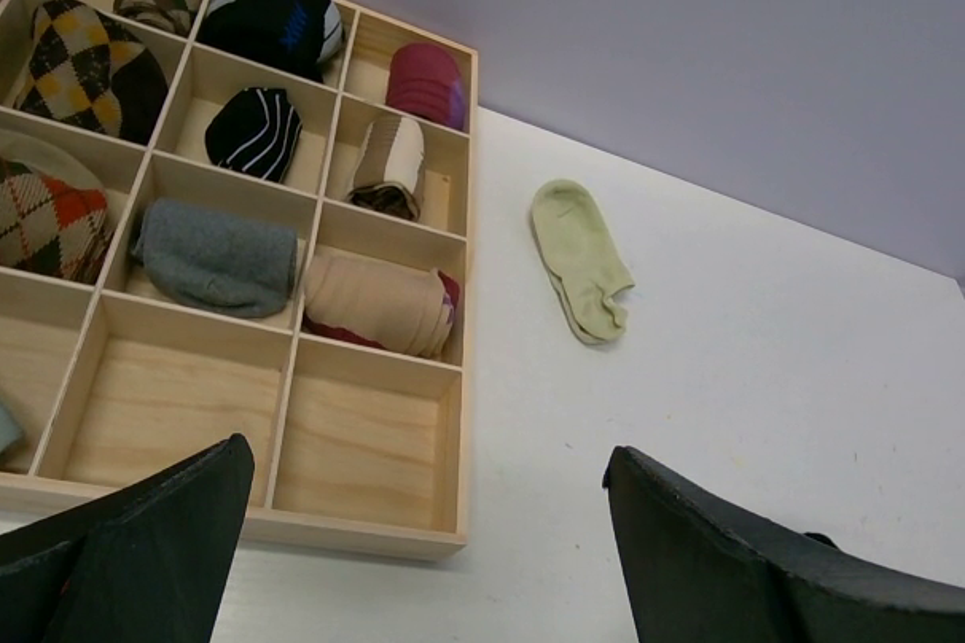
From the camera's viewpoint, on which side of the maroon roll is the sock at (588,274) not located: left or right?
left
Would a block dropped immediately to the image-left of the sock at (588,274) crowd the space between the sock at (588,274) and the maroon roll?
yes
